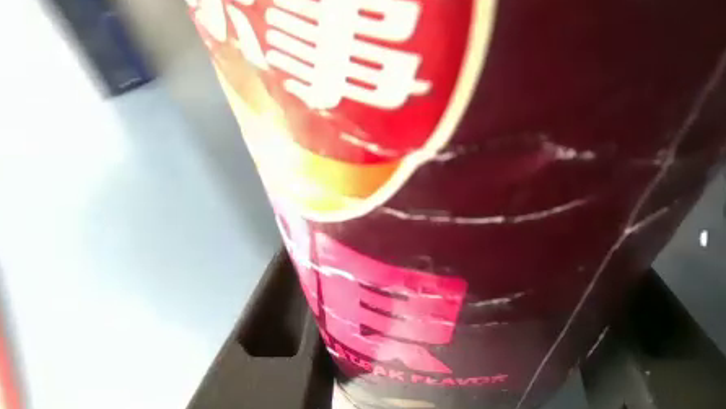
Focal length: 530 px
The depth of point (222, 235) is 11.8 inches.
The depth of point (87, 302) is 11.2 inches.
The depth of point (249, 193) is 12.5 inches.
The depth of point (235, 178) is 12.8 inches.
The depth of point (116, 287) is 11.3 inches.
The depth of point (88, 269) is 11.7 inches.
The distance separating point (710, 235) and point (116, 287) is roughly 11.1 inches.
